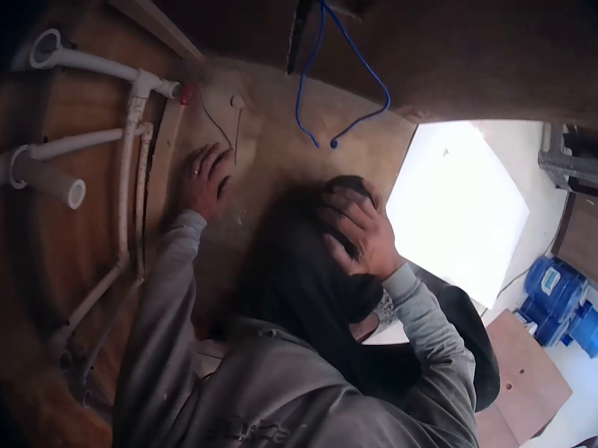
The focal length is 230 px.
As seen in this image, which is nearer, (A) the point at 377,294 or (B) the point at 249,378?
(B) the point at 249,378

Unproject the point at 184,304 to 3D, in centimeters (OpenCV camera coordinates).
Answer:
(-16.5, 11.2, 28.4)

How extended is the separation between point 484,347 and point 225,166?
700mm

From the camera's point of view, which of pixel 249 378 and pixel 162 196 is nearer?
pixel 249 378

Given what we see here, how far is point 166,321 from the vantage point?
0.738 feet

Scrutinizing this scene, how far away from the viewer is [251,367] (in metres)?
0.251

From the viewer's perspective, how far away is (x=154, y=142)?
1.353 ft

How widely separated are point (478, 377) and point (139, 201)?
2.689 ft

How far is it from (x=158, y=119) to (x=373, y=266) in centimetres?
52.6

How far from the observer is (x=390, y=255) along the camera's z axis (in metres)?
0.349

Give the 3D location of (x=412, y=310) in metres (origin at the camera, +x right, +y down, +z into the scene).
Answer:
(0.193, 0.146, 0.336)

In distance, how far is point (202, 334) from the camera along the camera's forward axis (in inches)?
20.88

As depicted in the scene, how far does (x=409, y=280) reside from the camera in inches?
13.84

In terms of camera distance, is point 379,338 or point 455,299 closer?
point 455,299

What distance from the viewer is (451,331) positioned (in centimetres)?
31.0

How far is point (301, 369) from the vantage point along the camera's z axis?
0.925 feet

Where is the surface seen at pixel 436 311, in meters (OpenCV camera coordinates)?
(0.236, 0.151, 0.323)

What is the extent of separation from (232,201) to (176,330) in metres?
0.317

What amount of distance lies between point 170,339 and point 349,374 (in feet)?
1.161

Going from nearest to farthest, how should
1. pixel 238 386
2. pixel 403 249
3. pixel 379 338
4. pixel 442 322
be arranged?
pixel 238 386
pixel 442 322
pixel 403 249
pixel 379 338

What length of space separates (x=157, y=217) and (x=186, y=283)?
238 millimetres

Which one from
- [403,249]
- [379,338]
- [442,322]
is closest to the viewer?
[442,322]

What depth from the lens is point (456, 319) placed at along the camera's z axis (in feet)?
1.355
